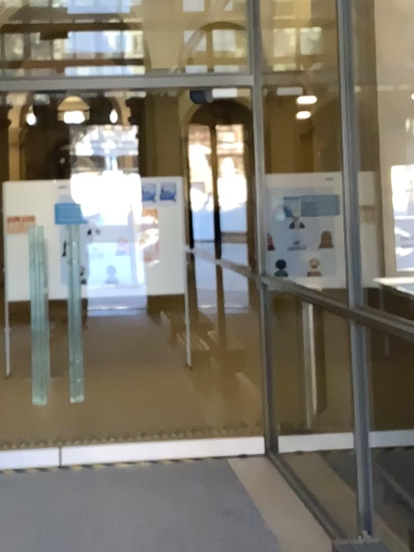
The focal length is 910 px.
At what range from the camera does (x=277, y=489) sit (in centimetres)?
513

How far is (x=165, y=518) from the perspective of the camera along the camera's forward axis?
472 centimetres

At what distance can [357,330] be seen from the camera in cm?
406

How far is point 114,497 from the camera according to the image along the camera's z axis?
5.03 m
